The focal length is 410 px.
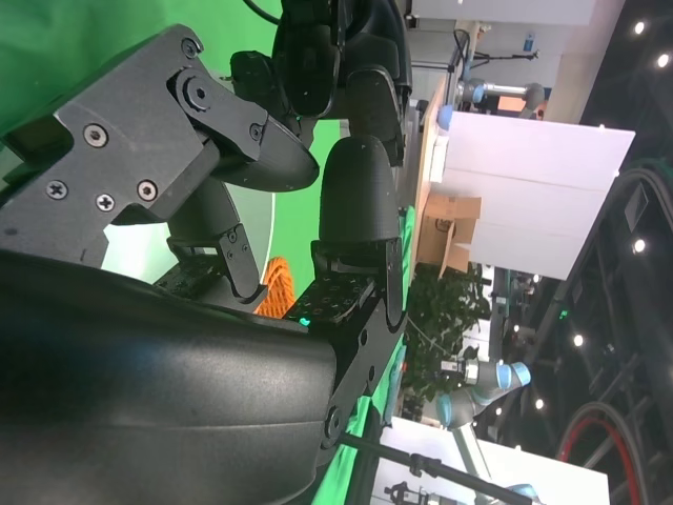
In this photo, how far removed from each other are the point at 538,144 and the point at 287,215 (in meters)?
2.062

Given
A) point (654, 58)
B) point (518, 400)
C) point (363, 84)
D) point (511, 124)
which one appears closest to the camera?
point (363, 84)

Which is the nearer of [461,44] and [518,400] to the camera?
[461,44]

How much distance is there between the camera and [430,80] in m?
2.319

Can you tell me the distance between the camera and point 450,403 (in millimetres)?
1570

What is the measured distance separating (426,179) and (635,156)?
3642mm

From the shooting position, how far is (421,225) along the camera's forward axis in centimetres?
243.8

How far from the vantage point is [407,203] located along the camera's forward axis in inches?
94.09

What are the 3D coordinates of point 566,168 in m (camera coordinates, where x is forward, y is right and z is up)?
(2.267, 1.252, 0.461)

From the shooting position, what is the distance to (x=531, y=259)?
272.6 centimetres

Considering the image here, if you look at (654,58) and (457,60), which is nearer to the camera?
(457,60)

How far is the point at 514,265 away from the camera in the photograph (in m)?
2.795

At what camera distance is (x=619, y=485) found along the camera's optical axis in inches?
163.65

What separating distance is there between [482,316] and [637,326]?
150.8 centimetres

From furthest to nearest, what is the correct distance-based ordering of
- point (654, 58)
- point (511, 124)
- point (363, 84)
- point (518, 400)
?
1. point (518, 400)
2. point (654, 58)
3. point (511, 124)
4. point (363, 84)

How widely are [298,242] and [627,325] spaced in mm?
4860

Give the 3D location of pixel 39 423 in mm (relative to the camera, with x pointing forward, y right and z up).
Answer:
(66, -49, -28)

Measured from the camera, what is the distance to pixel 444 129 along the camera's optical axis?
88.34 inches

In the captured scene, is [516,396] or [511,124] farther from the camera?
[516,396]

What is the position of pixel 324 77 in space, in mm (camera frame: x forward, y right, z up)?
(236, -11, 101)

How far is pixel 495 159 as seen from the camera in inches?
92.48

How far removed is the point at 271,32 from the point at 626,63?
521.6cm

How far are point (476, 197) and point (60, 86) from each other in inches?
97.17
